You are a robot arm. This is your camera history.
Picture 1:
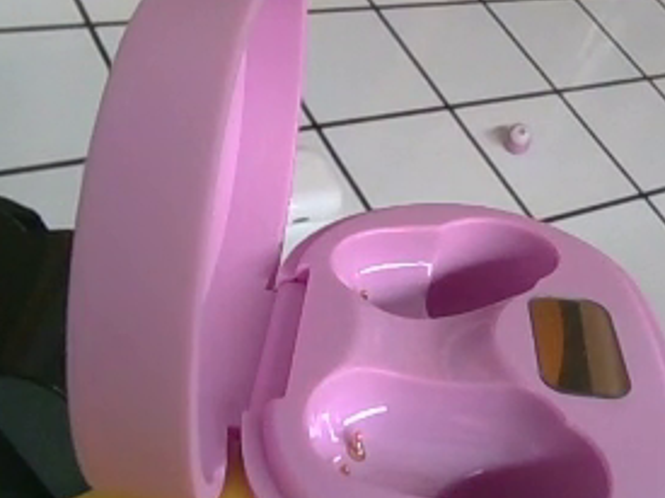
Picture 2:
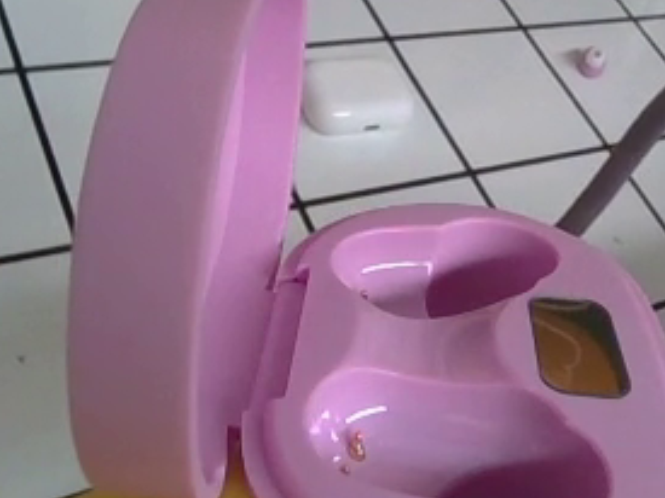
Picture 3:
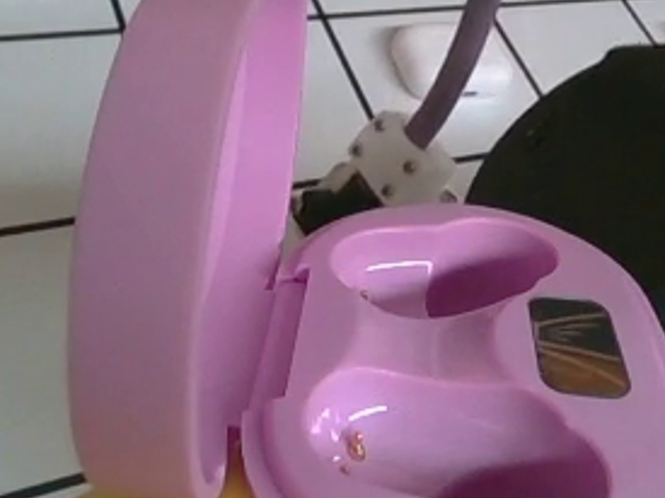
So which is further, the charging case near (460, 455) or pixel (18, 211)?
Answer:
pixel (18, 211)
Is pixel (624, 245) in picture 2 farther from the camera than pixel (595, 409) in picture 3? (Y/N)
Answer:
Y
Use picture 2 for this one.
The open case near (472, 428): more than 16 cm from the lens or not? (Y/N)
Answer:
N
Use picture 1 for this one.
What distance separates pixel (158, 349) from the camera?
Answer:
about 6.7 cm
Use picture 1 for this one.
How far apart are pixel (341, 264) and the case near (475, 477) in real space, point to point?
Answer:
about 3.0 cm
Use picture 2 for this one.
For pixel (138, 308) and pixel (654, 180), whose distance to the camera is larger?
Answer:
pixel (654, 180)
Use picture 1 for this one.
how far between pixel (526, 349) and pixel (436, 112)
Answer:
about 52.2 cm
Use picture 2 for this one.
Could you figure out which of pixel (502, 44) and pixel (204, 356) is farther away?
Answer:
pixel (502, 44)
